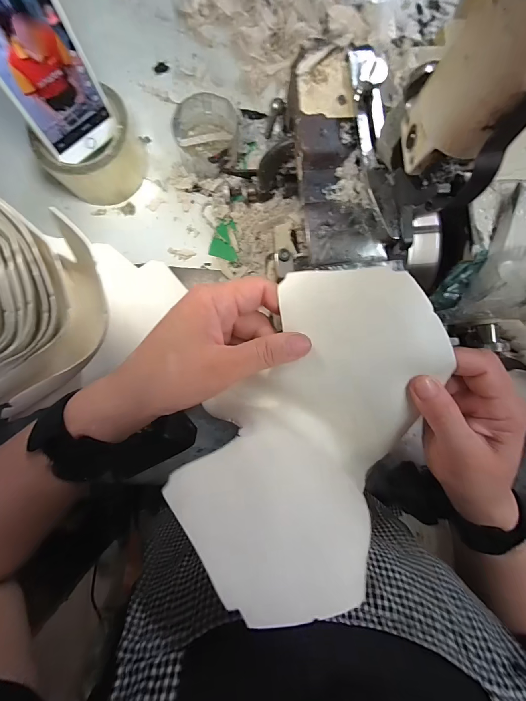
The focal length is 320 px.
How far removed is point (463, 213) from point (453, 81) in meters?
0.128

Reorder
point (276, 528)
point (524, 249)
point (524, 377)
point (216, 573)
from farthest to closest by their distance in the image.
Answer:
point (524, 377), point (524, 249), point (276, 528), point (216, 573)

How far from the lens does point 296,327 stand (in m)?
0.204

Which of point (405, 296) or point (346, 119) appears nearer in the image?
point (405, 296)

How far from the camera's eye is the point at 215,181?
366 millimetres

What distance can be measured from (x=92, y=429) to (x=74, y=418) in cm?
1.2

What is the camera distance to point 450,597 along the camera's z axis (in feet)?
0.674

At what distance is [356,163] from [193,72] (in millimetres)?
287

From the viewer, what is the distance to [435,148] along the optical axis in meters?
0.166

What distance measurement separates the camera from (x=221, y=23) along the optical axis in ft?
1.251

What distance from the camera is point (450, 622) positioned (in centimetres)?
19.0

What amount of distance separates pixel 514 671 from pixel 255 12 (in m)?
0.632

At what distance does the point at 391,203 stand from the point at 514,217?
10.0 centimetres

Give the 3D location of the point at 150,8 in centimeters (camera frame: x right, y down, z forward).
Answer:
(-13.7, -41.6, 38.4)

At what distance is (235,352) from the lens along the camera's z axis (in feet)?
0.596

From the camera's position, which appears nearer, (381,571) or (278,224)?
(381,571)

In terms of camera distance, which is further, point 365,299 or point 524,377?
point 524,377

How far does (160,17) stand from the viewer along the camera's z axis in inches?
15.12

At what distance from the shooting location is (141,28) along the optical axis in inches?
15.06

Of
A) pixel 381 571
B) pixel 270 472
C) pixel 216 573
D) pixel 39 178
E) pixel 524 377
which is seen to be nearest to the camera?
pixel 216 573

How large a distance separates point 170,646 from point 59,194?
17.35 inches

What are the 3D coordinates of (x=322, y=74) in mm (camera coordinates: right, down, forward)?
(47, -215, 246)

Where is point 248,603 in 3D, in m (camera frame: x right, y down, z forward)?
(-0.006, 0.104, 0.130)
